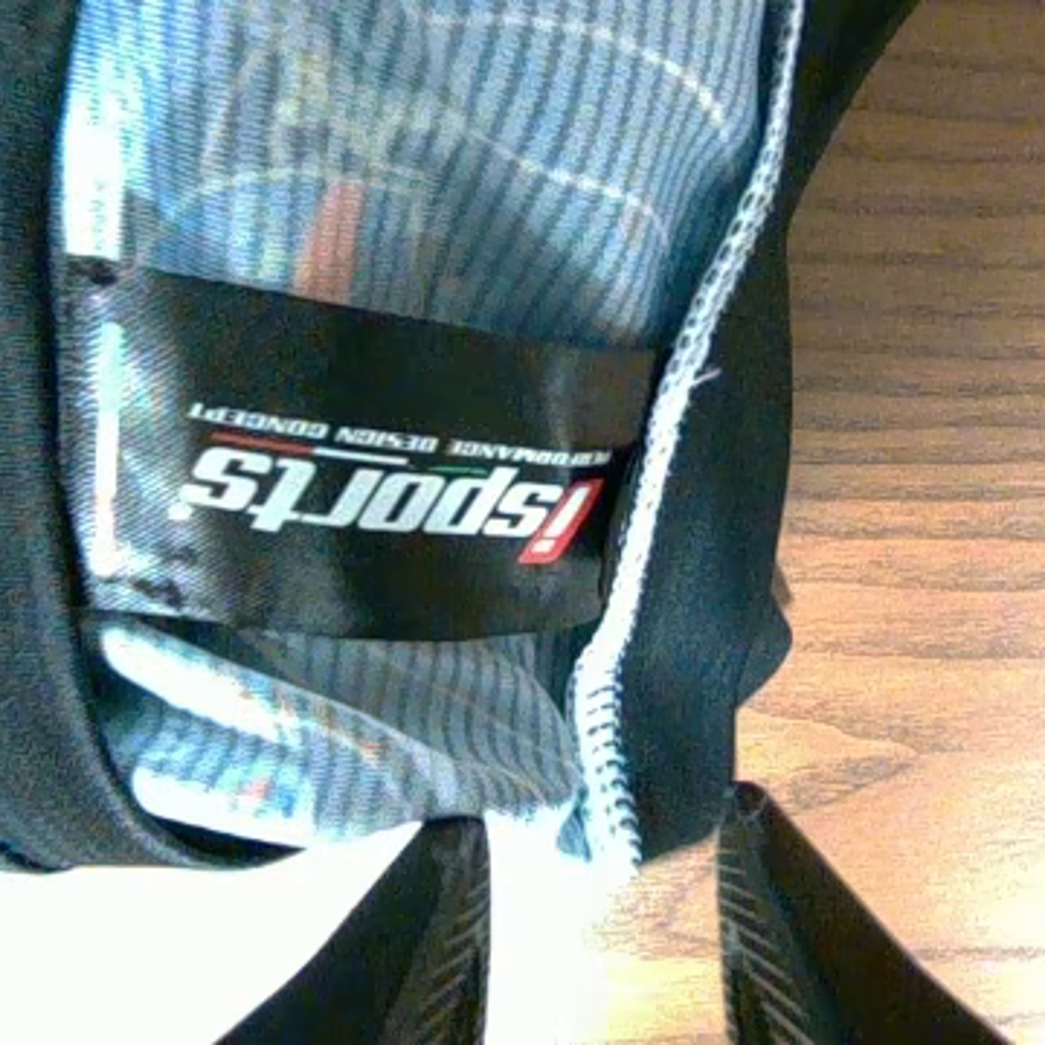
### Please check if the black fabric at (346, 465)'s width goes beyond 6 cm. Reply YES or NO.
NO

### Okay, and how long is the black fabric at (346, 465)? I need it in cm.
4.5 cm

